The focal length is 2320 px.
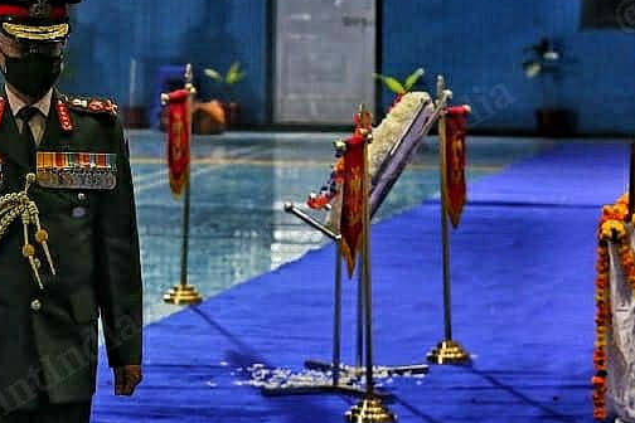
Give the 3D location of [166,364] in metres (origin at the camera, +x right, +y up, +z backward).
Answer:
(-0.68, -0.69, -10.45)

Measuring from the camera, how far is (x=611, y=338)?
9001 mm

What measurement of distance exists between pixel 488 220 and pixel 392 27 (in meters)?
10.2

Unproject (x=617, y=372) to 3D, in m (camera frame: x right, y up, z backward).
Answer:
(1.16, -0.62, -9.02)

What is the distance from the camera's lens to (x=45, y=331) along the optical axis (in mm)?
5586

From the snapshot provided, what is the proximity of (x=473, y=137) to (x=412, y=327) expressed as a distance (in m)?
15.3

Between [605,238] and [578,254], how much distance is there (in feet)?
19.6

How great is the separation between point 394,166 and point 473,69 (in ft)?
55.6

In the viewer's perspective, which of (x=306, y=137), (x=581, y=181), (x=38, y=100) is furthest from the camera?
(x=306, y=137)

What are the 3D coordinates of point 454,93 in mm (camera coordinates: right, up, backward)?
(1576, 1361, -26972)

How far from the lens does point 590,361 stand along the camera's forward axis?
10.7 m

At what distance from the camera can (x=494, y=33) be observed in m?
27.0

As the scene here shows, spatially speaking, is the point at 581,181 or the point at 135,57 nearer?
the point at 581,181

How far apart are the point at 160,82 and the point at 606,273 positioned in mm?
18329

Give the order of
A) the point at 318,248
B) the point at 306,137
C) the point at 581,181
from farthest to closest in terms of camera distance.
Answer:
the point at 306,137, the point at 581,181, the point at 318,248

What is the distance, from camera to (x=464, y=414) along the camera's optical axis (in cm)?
934

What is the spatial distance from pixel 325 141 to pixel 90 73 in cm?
336

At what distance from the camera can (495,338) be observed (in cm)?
1143

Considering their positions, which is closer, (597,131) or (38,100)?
(38,100)

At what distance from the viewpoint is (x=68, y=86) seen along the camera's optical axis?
1073 inches

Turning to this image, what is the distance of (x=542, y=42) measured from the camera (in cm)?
2683

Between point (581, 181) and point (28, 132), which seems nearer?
point (28, 132)

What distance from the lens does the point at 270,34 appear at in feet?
89.0
